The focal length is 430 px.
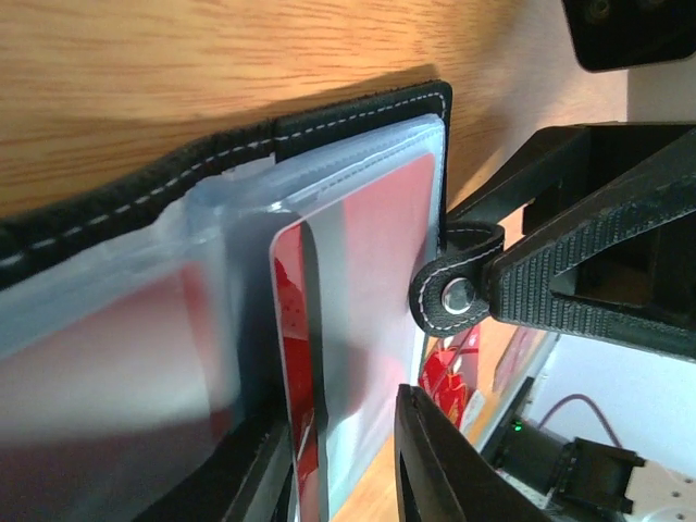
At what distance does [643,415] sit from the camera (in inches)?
27.33

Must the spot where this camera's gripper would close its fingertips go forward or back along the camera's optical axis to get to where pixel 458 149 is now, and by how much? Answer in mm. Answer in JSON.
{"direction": "forward", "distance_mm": 41}

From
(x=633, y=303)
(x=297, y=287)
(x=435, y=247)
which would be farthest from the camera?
(x=633, y=303)

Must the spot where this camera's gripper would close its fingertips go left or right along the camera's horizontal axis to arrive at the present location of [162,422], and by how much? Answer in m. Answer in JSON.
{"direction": "left", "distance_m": 0.028}

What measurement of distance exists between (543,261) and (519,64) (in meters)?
0.09

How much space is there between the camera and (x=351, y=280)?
86mm

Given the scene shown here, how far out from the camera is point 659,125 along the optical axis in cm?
13.0

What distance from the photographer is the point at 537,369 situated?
625 mm

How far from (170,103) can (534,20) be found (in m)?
0.14

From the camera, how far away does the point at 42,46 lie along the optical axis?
0.144 feet

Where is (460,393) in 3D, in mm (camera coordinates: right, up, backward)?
(72, -84, -262)

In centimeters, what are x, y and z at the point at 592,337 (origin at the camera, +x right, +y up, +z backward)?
(6.6, -2.1, -11.3)

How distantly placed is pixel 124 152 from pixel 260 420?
4.8 centimetres

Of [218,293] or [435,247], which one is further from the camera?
[435,247]

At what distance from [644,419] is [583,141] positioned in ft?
2.45

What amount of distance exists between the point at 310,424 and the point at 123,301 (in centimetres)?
5.2

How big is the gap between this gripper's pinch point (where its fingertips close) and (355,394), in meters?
0.01

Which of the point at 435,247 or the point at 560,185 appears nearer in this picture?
the point at 435,247

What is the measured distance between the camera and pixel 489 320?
0.864 ft

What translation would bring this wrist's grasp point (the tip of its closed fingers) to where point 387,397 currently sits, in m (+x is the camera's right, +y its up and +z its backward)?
(0.013, -0.009, -0.035)

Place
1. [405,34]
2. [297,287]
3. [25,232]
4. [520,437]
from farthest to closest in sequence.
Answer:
[520,437], [405,34], [297,287], [25,232]

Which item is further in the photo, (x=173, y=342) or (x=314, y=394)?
(x=314, y=394)

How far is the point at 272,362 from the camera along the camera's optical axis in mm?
79

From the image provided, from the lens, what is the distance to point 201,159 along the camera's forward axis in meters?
0.06

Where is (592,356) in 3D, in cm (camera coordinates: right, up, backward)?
(42.7, -17.0, -72.8)

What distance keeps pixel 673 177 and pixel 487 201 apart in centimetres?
4.8

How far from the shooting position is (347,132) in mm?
83
